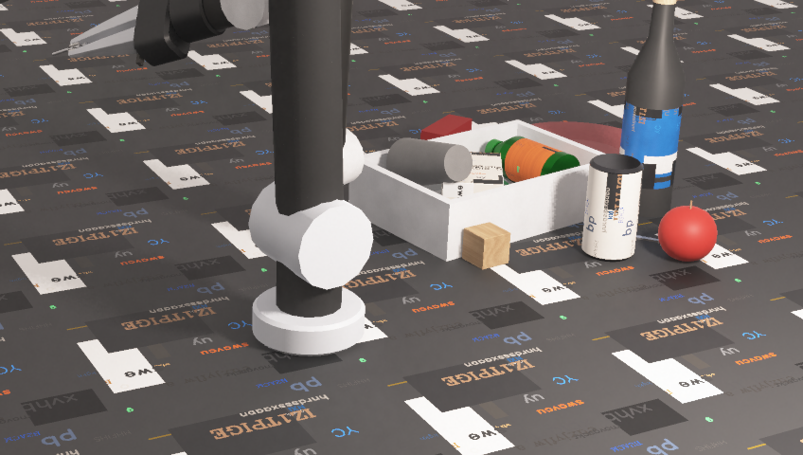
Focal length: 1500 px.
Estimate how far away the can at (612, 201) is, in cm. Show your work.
Actual size ≈ 13.3 cm
Endpoints: (607, 261), (617, 153)
Size in pixels = √((617 − 607)² + (261 − 153)²) = 108 px
Depth = focal length × actual size / size in pixels = 1500 × 13.3 / 108 = 184.7 cm
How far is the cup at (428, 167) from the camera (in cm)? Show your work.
Actual size ≈ 5.6 cm
Endpoints: (426, 185), (432, 141)
Size in pixels = √((432 − 426)² + (185 − 141)²) = 44 px
Depth = focal length × actual size / size in pixels = 1500 × 5.6 / 44 = 190.9 cm
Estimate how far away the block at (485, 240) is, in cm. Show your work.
Actual size ≈ 5.9 cm
Endpoints: (484, 268), (487, 222)
Size in pixels = √((487 − 484)² + (268 − 222)²) = 46 px
Depth = focal length × actual size / size in pixels = 1500 × 5.9 / 46 = 192.4 cm
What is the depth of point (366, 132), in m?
2.290
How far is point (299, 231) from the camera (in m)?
1.538
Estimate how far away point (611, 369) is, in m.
1.593
